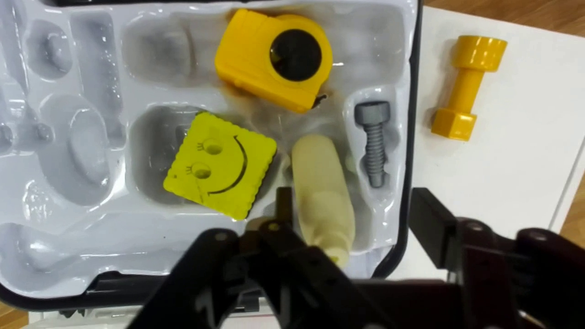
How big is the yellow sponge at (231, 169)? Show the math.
True size ≈ 4.9 cm
Edge pixels: (180, 147), (261, 183)
Size in the image = √((261 - 180)² + (183 - 147)²) = 89 px
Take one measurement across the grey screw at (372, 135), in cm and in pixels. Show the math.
True size ≈ 5.2 cm
Edge pixels: (372, 102), (372, 186)
Size in the image = 186 - 102 = 84 px
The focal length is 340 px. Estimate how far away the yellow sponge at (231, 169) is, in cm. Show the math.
Depth = focal length × true size / size in the image = 340 × 4.9 / 89 = 18.7 cm
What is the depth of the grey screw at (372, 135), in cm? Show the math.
Depth = focal length × true size / size in the image = 340 × 5.2 / 84 = 21.0 cm
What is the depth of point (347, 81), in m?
0.211
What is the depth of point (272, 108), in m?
0.217
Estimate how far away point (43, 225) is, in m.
0.205
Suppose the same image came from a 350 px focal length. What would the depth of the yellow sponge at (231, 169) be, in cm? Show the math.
Depth = focal length × true size / size in the image = 350 × 4.9 / 89 = 19.3 cm
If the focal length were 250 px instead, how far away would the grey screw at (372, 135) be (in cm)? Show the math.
Depth = focal length × true size / size in the image = 250 × 5.2 / 84 = 15.5 cm
